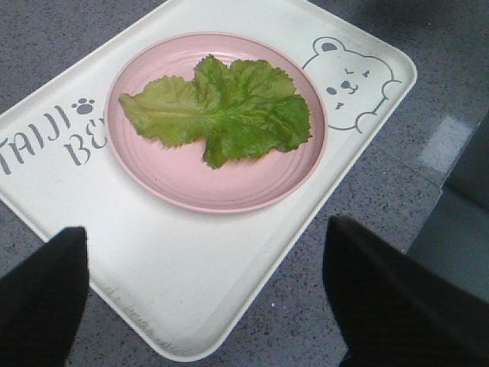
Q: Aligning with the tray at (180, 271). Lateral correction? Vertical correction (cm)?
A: 1.5 centimeters to the left; 14.0 centimeters down.
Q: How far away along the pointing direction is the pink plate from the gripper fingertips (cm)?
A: 23.7 centimeters.
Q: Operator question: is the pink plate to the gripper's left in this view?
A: Yes.
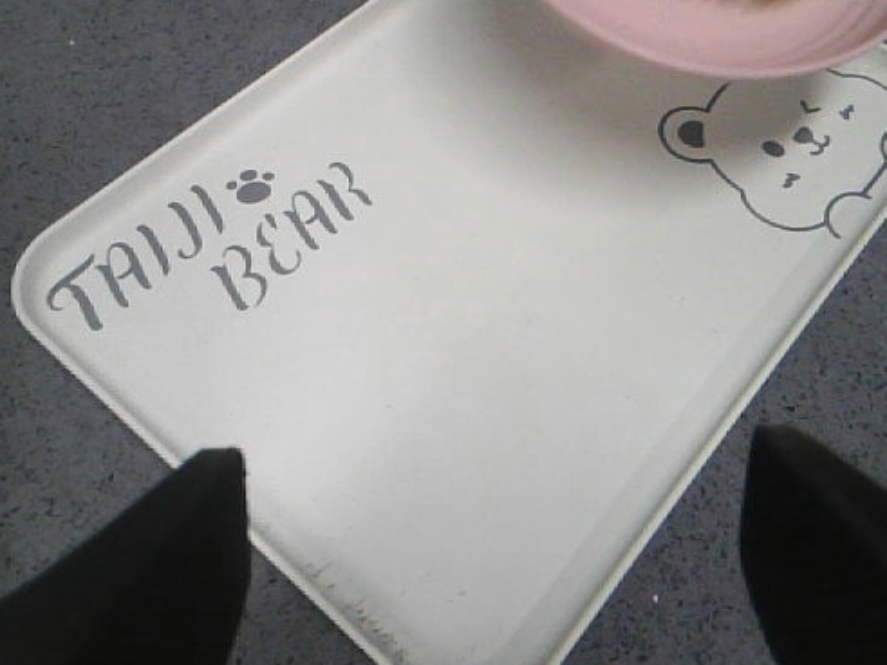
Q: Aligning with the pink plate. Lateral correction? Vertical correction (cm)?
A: 10.8 centimeters to the right; 3.0 centimeters up.
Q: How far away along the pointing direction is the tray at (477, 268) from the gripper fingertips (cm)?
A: 25.9 centimeters.
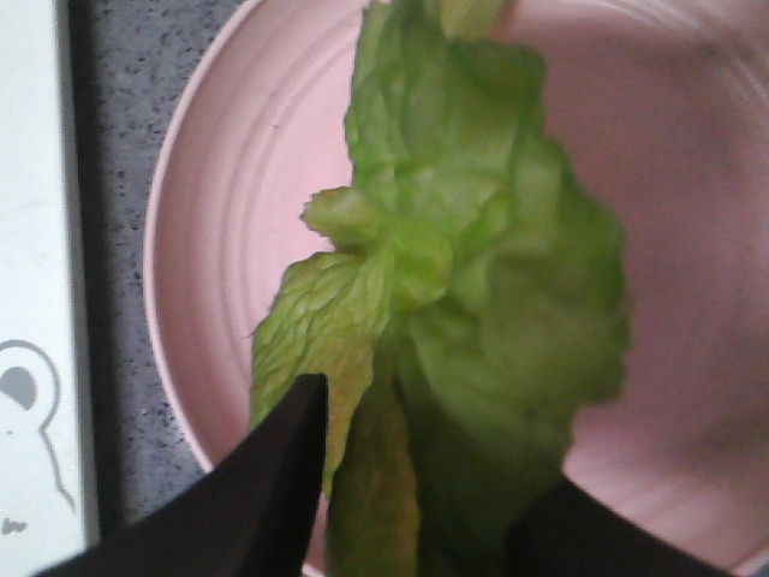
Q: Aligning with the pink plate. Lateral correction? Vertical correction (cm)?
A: 7.4 centimeters to the right; 6.0 centimeters up.
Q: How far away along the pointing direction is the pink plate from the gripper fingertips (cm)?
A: 6.5 centimeters.
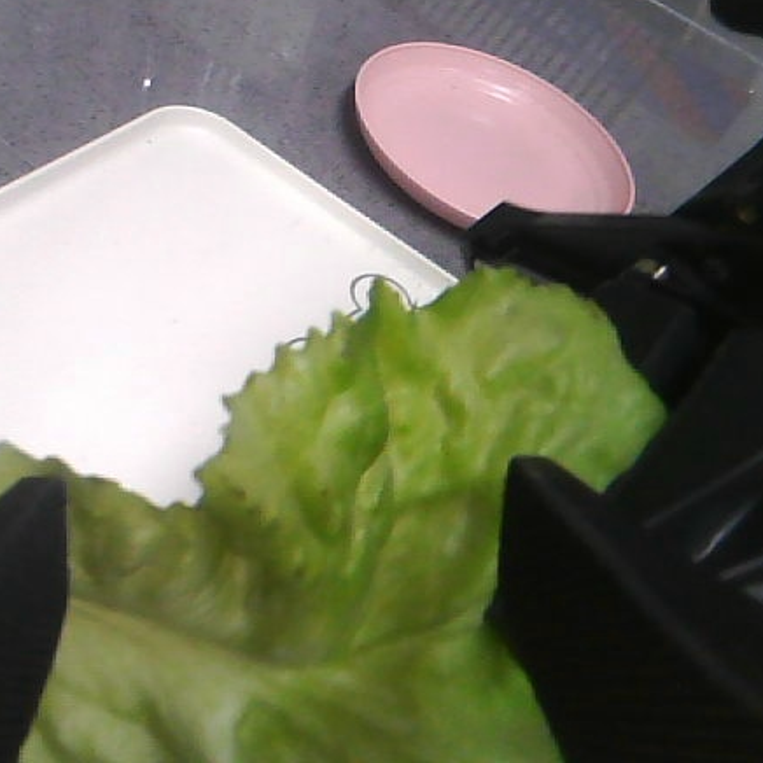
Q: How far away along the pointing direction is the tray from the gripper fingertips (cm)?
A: 27.2 centimeters.
